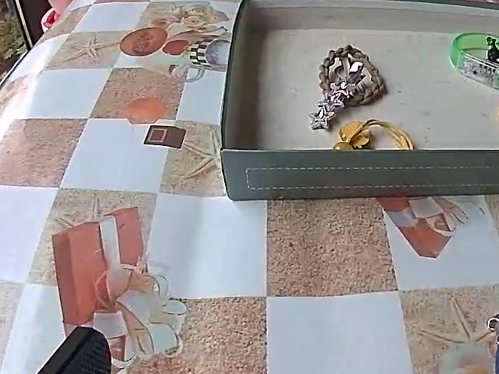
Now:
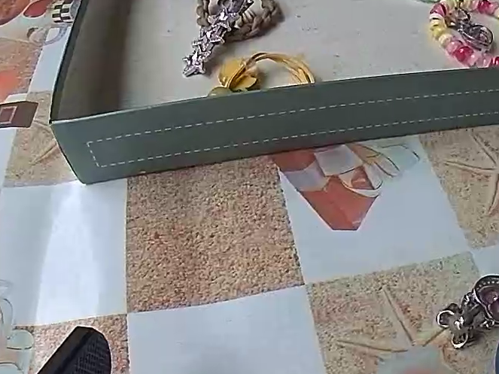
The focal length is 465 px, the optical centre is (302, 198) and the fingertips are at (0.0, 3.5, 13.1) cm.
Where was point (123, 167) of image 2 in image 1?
[267, 192]
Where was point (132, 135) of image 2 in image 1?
[277, 169]
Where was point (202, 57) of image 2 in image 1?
[326, 116]
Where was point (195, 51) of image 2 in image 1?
[320, 110]
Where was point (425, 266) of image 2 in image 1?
[482, 288]
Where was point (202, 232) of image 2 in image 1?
[324, 247]
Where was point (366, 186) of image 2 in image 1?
[445, 228]
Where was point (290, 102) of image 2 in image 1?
[395, 161]
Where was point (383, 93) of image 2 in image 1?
[462, 162]
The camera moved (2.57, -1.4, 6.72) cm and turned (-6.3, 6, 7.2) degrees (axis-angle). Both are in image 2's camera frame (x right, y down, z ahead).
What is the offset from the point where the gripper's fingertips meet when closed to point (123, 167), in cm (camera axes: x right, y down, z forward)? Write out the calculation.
Match in image 1: (267, 192)
Lens distortion: too large to triangulate
Estimated depth ≈ 17.9 cm
Right of the camera ≈ -7.3 cm
Down from the camera ≈ -1.2 cm
From the fingertips = (right, down, depth) - fingertips = (-7.3, -1.2, 17.9) - (0.0, 3.5, 13.1) = (-7.3, -4.7, 4.8) cm
Would closing now pinch that exact spot? no
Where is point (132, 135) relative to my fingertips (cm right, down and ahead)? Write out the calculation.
Match in image 1: (277, 169)
Lens distortion: too large to triangulate
Estimated depth ≈ 16.6 cm
Right of the camera ≈ -6.4 cm
Down from the camera ≈ -2.3 cm
From the fingertips = (right, down, depth) - fingertips = (-6.4, -2.3, 16.6) - (0.0, 3.5, 13.1) = (-6.4, -5.8, 3.5) cm
Would closing now pinch that exact spot? no
